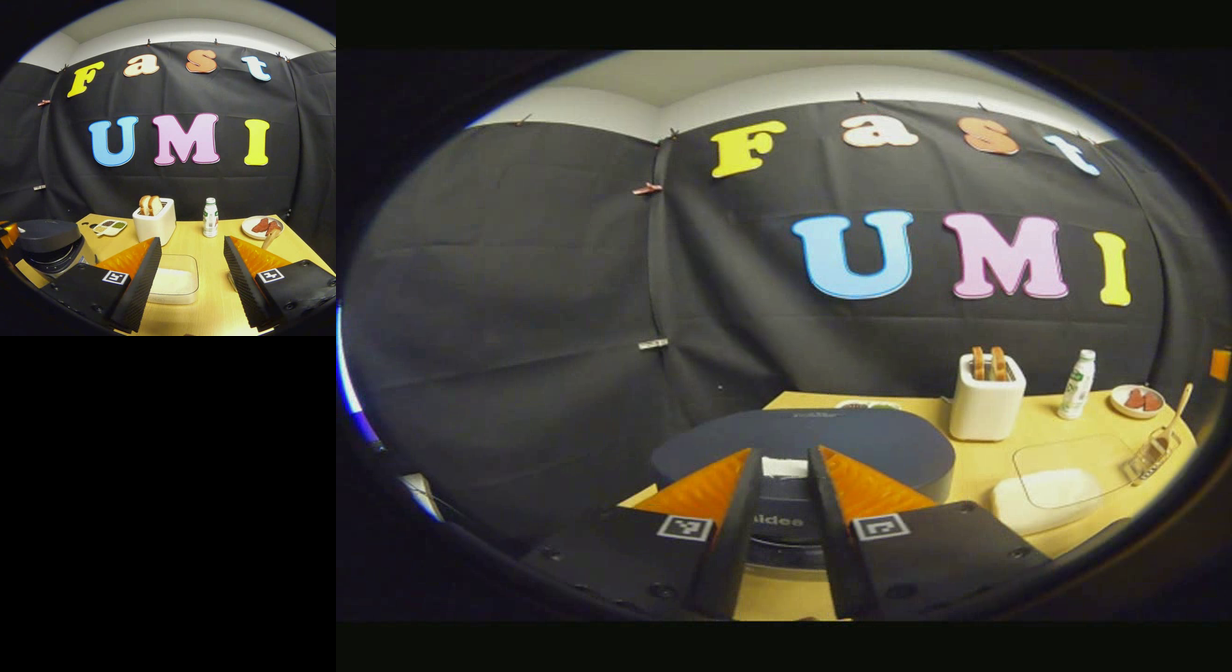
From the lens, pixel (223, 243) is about 52 centimetres away.
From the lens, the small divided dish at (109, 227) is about 65 centimetres away.
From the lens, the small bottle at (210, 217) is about 57 centimetres away.
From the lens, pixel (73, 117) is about 81 centimetres away.
